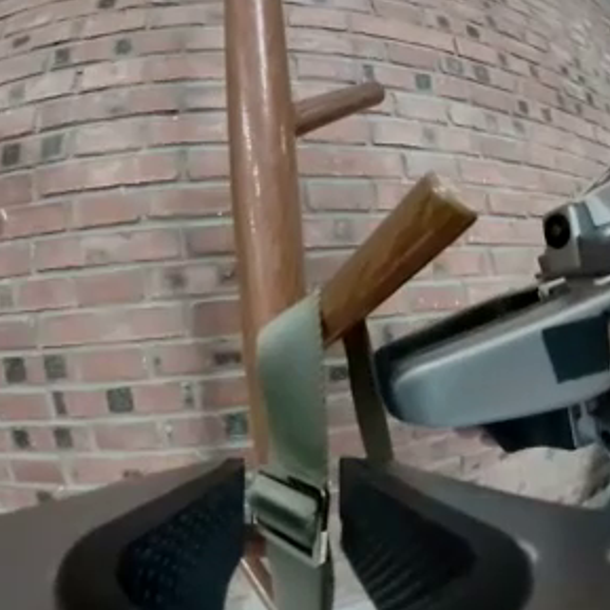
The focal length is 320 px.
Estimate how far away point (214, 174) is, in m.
0.450
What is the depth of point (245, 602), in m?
0.443
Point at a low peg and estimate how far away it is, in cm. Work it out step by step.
Pixel: (402, 256)
Edge pixels: (368, 242), (404, 282)
Apparent span = √((404 - 368)² + (282 - 242)²) = 54 px
Physical span ≈ 1.4 cm
Depth = focal length · physical span / apparent span = 320 · 1.4 / 54 = 8.3 cm
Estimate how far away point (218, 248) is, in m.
0.460
